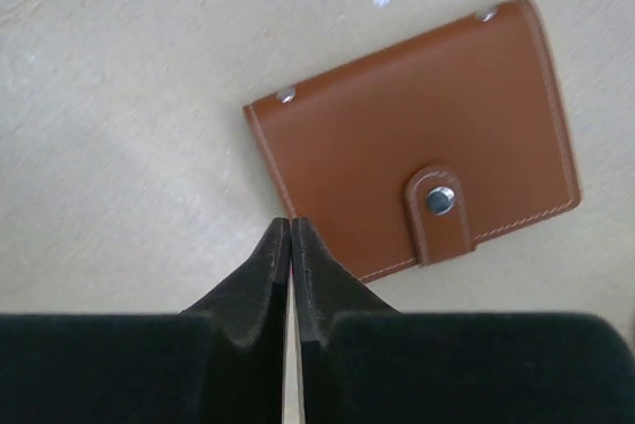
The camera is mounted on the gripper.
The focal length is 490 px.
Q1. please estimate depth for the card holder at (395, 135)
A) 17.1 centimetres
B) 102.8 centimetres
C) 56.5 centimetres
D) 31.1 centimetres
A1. A

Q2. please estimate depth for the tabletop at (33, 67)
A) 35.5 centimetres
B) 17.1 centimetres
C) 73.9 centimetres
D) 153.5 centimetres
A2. B

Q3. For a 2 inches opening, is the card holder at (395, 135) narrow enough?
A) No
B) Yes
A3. A

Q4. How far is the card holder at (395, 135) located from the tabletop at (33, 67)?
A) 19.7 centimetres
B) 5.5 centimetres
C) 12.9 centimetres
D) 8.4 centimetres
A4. C

